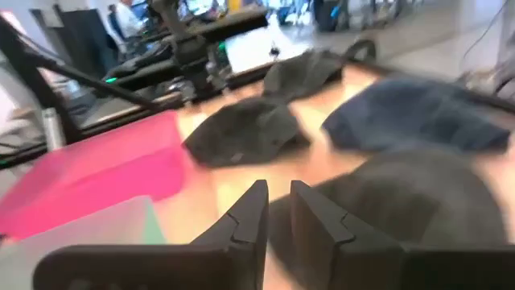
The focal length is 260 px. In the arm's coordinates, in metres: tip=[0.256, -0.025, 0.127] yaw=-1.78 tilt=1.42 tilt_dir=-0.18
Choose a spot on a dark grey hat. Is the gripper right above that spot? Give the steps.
Dark grey hat: at (403, 205)
Where the gripper would land: below the image
Gap right in the image ~ 0.088 m
Gap up in the image ~ 0.074 m
Image right, in the arm's axes = (cos(yaw), sin(yaw)) = (cos(-1.78), sin(-1.78)) = (-0.208, -0.978)
Image up, in the arm's axes = (-sin(yaw), cos(yaw)) = (0.978, -0.208)
Move = gap right * image right + gap up * image up = 0.088 * (-0.208, -0.978) + 0.074 * (0.978, -0.208) = (0.054, -0.101) m
Goal = tip + move = (0.256, -0.025) + (0.054, -0.101) = (0.310, -0.126) m
Length of the move = sqrt(0.054**2 + (-0.101)**2) = 0.115 m
Lined up (within 0.02 m)? 0.115 >= 0.02, so no
